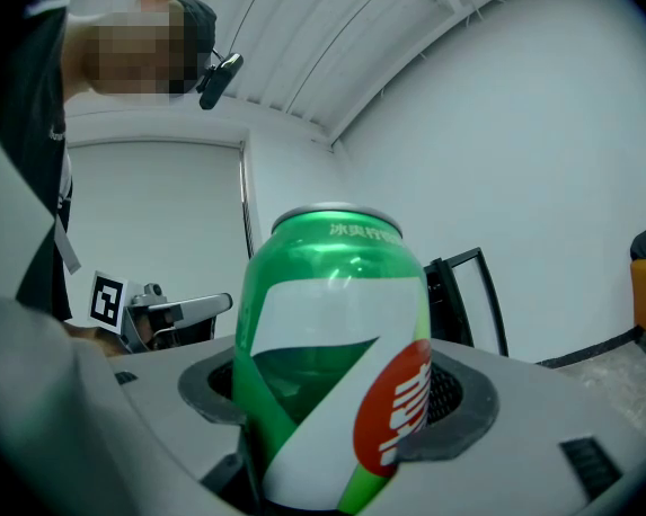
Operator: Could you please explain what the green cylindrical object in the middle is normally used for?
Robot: It is normally used to hold a drink.
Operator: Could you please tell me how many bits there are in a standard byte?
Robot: Eight bits
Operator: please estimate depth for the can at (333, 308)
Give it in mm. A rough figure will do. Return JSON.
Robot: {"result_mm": 54}
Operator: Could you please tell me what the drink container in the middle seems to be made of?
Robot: Metal, likely aluminium
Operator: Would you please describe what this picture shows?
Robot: A green, white and red drink can stands upright between the dark-tipped jaws of a gripper in a white-walled room, with a person partly visible at the upper left.
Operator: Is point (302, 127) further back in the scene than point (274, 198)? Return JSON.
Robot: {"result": true}
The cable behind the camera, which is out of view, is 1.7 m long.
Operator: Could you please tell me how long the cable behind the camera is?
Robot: 1.7 m
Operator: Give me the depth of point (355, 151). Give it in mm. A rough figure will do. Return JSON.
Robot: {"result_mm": 1676}
